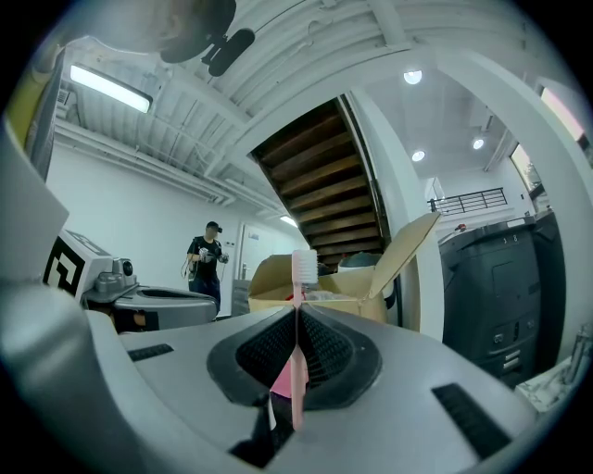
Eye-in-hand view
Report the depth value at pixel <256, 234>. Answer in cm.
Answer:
The depth is 317.6 cm.
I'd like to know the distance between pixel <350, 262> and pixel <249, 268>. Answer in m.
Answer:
Roughly 2.318 m.
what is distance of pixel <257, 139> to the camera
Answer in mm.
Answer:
About 1376 mm.
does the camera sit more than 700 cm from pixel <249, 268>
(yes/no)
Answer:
No.
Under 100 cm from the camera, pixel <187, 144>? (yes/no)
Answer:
No.
